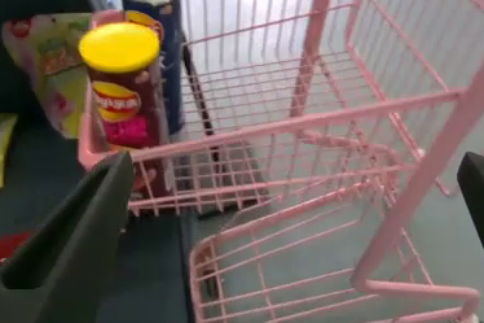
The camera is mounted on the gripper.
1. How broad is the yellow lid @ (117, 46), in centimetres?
6.8 centimetres
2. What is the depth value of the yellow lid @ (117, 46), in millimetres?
The yellow lid @ (117, 46) sits about 369 millimetres away.
